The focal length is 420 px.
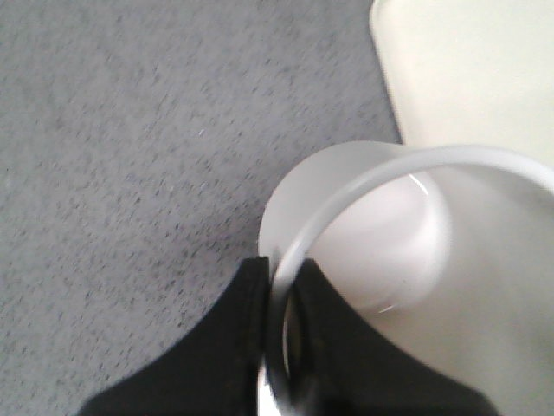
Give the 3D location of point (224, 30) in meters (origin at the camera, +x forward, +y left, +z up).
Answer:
(0.358, 0.045, 0.132)

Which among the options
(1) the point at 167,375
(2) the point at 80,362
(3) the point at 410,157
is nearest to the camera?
(1) the point at 167,375

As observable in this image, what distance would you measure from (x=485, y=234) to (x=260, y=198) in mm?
188

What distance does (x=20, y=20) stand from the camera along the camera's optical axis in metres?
0.39

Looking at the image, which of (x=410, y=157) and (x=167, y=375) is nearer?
(x=167, y=375)

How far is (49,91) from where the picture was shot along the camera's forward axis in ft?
1.21

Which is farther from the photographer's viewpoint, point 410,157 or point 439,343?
point 439,343

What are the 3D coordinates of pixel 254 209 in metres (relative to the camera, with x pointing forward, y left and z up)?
(0.325, 0.018, -0.016)

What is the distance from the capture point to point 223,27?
0.36 m

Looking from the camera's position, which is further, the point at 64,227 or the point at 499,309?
the point at 64,227

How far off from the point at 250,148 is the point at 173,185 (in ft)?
0.22

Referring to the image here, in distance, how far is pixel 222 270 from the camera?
31.8 centimetres

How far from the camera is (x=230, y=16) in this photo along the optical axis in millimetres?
360

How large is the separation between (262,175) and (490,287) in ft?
0.65

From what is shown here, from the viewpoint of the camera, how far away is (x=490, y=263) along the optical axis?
16.1 cm

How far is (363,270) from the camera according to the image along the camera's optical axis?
18.8cm

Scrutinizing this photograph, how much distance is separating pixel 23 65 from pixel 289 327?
0.38 metres

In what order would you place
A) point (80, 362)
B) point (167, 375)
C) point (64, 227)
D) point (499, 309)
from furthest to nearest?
point (64, 227)
point (80, 362)
point (499, 309)
point (167, 375)

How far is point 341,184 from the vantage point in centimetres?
10.1

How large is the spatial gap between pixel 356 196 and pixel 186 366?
0.169ft

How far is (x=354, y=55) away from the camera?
1.109ft

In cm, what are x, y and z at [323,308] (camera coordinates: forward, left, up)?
(8.8, -0.9, -2.5)

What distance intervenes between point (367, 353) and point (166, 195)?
283mm
